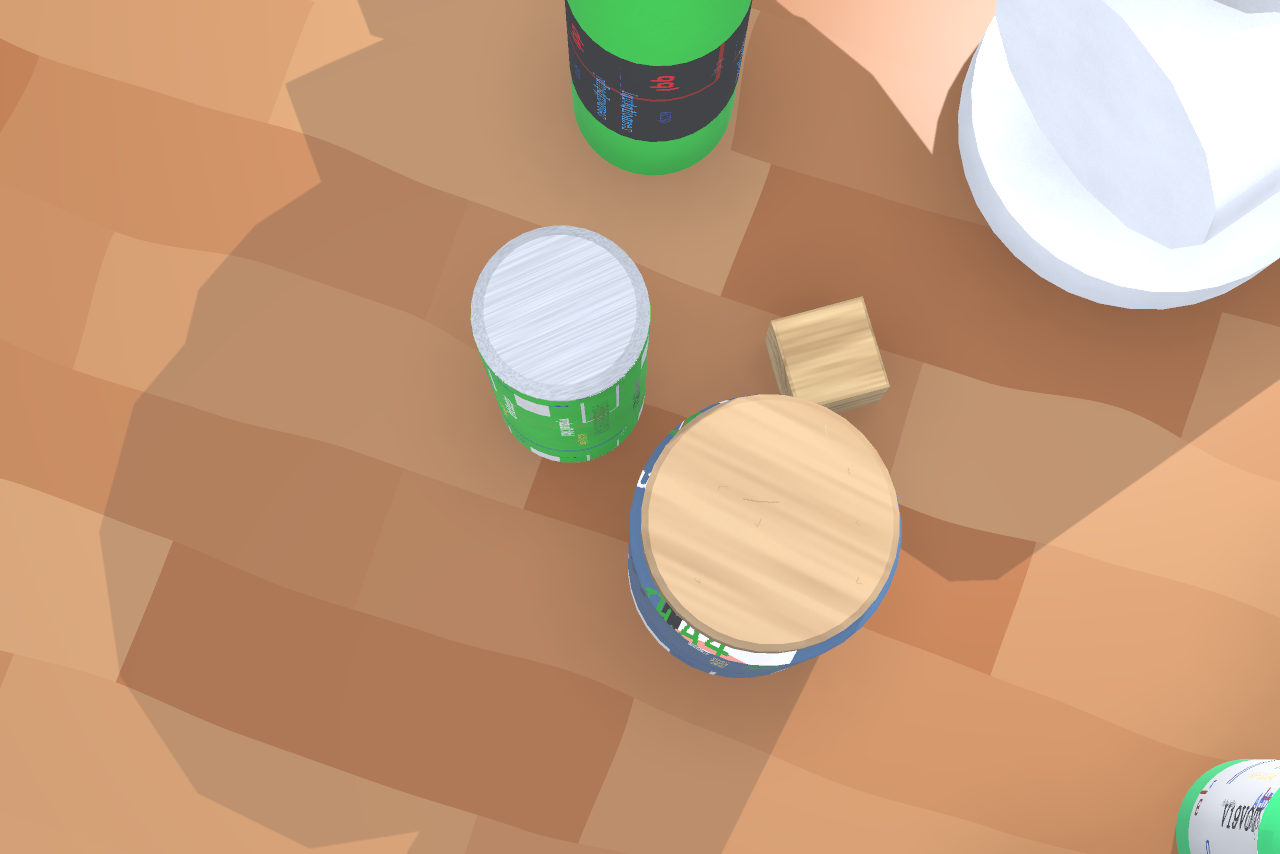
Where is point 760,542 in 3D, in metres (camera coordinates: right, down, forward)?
(0.034, 0.032, 0.527)

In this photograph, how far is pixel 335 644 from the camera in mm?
665

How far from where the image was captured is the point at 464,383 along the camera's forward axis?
681 mm

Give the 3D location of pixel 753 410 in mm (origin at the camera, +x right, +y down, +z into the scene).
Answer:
(32, -5, 533)

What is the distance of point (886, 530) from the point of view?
1.732 feet

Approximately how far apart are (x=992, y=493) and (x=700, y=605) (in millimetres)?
190

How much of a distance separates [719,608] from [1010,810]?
0.192 m

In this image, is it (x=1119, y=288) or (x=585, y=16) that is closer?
(x=585, y=16)

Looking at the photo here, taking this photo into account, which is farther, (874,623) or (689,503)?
(874,623)

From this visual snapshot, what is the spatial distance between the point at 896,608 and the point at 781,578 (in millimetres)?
154

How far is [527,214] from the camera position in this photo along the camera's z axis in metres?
0.691

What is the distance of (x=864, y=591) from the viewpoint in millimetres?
525

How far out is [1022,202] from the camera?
2.158 ft

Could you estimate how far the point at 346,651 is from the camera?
0.665 m

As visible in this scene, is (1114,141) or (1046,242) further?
(1046,242)

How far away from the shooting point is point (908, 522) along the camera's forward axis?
67.4 centimetres
